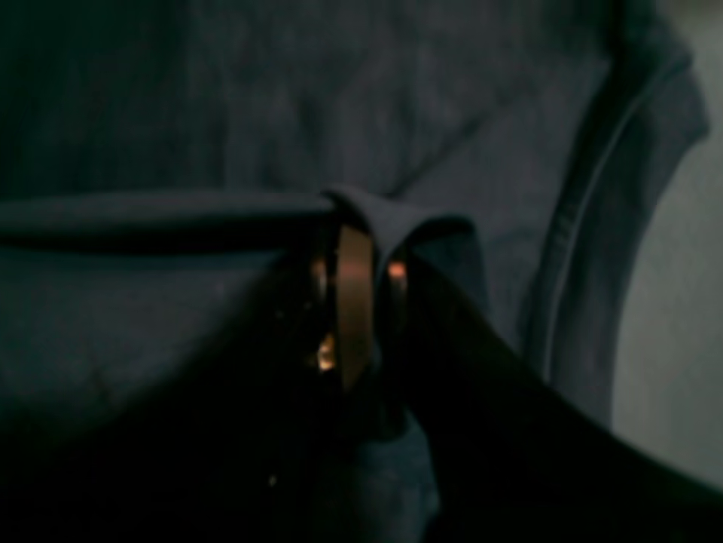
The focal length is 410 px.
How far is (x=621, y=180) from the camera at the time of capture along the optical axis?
134 millimetres

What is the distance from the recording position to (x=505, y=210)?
0.420ft

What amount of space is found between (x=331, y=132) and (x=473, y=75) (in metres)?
0.06

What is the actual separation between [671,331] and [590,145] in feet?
0.22

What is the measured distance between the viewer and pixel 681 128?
0.445 feet

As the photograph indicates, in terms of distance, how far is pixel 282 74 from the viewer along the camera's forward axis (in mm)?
162

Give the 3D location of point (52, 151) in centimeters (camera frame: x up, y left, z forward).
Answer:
(4.6, 12.0, 16.1)

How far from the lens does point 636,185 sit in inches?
5.30

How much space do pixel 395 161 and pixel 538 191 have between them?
0.05 meters

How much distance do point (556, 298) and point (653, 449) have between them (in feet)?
0.21

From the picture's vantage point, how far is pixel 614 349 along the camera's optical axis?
0.429 feet

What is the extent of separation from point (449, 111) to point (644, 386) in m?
0.12

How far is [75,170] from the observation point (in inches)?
6.25

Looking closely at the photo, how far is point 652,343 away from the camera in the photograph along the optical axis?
135 millimetres

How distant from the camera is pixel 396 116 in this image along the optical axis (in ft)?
0.50

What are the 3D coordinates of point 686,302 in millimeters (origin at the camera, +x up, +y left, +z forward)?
(-10, -109, 135)

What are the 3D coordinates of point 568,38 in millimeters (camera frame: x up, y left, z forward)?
(83, -74, 145)

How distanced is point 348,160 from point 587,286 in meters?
0.09
